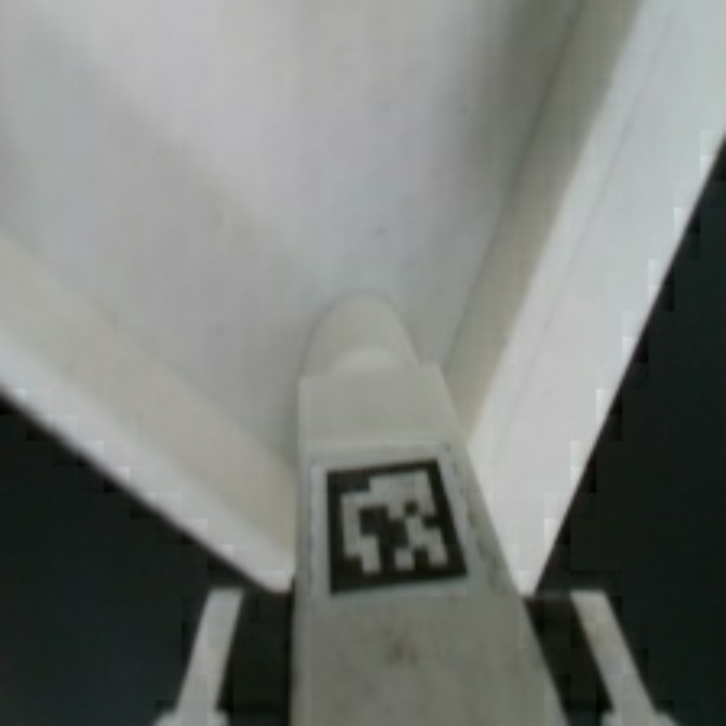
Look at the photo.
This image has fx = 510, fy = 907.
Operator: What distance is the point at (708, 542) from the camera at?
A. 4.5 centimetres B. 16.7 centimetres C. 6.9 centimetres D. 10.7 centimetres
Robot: B. 16.7 centimetres
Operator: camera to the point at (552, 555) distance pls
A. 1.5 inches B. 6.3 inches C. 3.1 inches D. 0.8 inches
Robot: B. 6.3 inches
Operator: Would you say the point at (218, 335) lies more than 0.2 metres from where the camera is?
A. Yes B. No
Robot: B. No
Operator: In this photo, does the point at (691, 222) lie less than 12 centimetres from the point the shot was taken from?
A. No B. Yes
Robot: A. No
